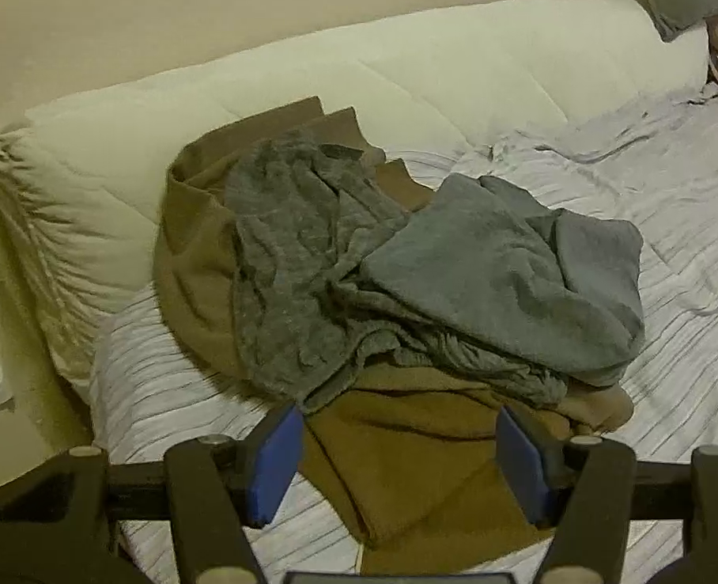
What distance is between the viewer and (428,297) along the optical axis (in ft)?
1.54

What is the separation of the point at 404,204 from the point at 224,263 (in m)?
0.20

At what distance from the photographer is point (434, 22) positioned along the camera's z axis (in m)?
0.82

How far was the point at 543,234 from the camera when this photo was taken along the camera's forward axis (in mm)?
520

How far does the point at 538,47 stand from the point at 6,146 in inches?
31.82

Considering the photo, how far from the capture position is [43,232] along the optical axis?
647 millimetres

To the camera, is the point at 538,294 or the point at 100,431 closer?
the point at 538,294

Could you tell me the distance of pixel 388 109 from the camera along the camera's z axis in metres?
0.77

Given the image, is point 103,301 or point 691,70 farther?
point 691,70

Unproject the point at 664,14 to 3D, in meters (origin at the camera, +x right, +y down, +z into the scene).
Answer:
(0.633, -0.582, 1.019)

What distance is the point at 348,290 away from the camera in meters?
0.49

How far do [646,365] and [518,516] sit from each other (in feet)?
0.79

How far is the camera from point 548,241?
0.52 meters

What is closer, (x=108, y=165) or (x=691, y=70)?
(x=108, y=165)

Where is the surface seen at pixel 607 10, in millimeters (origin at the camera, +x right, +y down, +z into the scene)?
(475, -545, 978)

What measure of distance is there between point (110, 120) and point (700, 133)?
1011mm

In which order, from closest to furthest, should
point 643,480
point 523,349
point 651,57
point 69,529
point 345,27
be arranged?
point 69,529, point 643,480, point 523,349, point 345,27, point 651,57

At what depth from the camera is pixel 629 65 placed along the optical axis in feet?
3.25

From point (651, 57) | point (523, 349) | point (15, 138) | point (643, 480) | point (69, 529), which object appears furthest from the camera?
point (651, 57)

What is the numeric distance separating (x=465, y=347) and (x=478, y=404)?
0.168 ft

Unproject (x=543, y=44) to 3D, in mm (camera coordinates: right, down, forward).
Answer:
(303, -413, 890)

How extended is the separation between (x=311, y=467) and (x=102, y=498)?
408mm

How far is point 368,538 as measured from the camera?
0.45m
